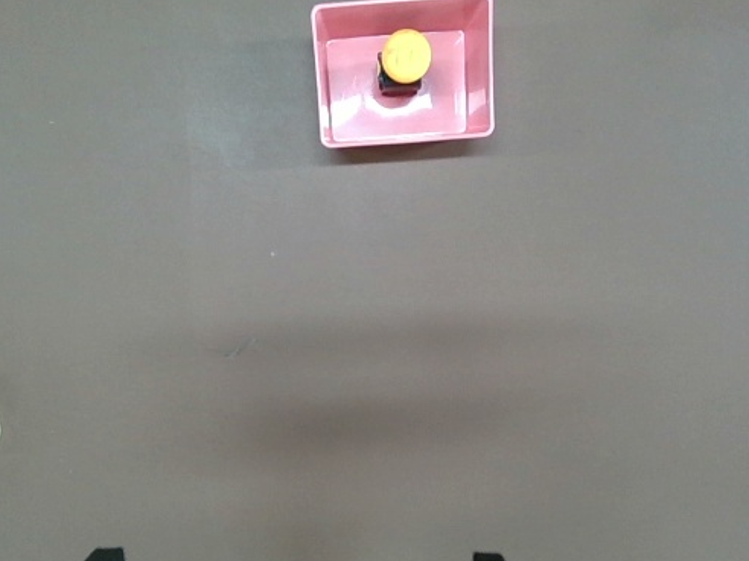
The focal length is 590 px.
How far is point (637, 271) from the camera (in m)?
0.585
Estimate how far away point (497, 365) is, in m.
0.607
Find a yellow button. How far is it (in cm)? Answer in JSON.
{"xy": [405, 58], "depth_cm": 46.2}
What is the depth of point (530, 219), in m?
0.572
